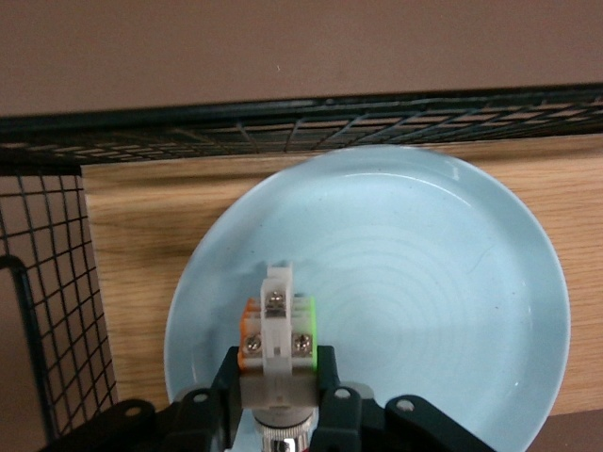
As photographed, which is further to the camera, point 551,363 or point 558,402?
point 558,402

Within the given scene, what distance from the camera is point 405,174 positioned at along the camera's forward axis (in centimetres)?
16.0

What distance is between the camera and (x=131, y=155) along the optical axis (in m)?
0.13

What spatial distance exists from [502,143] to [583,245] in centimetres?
7.2

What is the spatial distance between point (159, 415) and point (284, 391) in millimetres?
43

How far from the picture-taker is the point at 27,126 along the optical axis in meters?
0.07

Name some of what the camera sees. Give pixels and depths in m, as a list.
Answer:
- plate [424,273]: 0.176 m
- red button [280,325]: 0.132 m

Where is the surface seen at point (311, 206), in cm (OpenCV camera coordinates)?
(0.3, -1.0, 16.3)

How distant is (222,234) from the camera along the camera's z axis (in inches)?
6.05

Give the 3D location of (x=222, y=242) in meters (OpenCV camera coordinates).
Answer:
(-0.035, 0.005, 0.156)

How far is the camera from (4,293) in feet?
1.03

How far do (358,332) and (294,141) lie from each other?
101 millimetres

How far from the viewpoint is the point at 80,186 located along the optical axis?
165 millimetres

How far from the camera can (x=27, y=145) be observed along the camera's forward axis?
0.09 meters

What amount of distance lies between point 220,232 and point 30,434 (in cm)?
34.3

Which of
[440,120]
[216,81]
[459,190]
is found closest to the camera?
[440,120]

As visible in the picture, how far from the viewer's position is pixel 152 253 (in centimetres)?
16.5

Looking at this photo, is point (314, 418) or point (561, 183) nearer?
point (314, 418)
